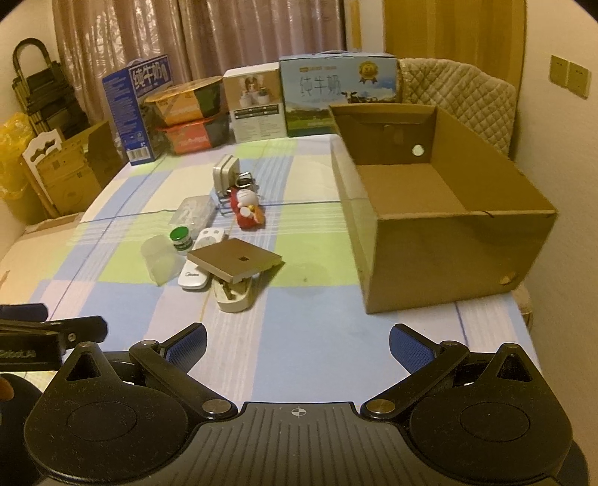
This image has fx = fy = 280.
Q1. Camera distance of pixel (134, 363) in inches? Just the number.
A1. 3.0

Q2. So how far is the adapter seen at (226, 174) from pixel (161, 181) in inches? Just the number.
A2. 9.1

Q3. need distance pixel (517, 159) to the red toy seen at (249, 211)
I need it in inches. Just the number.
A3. 36.8

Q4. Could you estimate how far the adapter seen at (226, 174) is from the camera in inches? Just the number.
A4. 17.8

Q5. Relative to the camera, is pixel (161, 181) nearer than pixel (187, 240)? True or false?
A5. false

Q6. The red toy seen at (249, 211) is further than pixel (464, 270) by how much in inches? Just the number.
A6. 6.2

